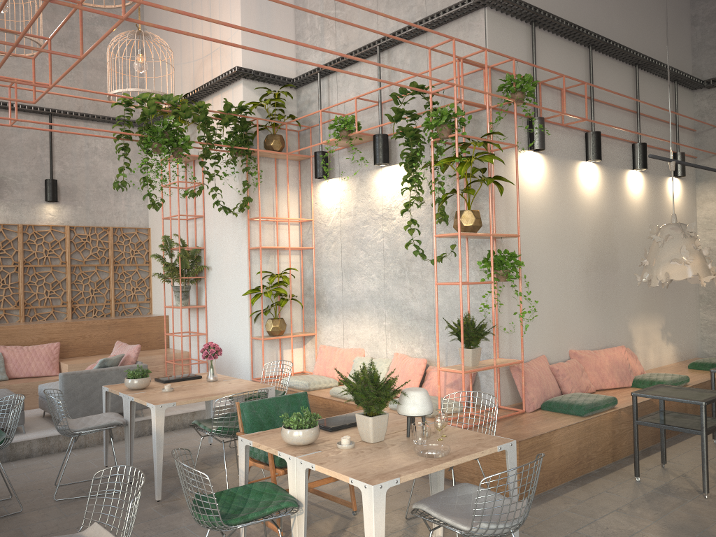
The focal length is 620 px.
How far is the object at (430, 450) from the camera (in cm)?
365.9
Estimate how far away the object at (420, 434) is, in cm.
389.7
